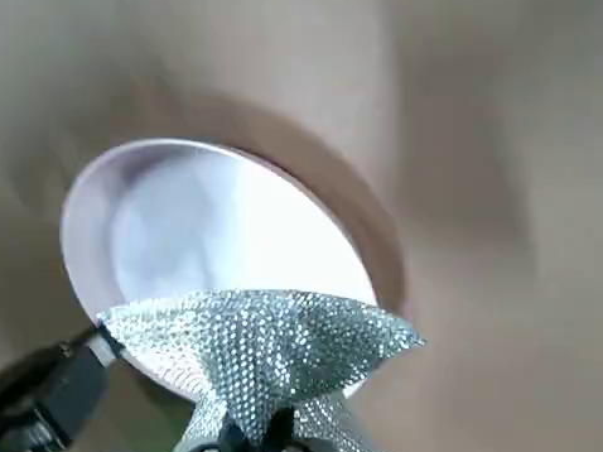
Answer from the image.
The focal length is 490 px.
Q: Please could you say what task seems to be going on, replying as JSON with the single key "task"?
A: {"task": "wiping or moving a silver cloth-like item over a pale dish"}
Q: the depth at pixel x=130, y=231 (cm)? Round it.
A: 29
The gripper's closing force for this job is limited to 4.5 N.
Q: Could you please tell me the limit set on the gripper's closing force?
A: 4.5 N
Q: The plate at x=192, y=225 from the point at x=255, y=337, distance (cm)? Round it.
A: 16
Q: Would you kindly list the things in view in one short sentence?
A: A pale round dish, a sparkly silver cloth-like item and parts of a dark gripper are in view on a plain brownish surface.
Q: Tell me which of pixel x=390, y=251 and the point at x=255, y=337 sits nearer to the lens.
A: point at x=255, y=337
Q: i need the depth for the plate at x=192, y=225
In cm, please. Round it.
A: 27
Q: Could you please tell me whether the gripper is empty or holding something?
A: Holding something
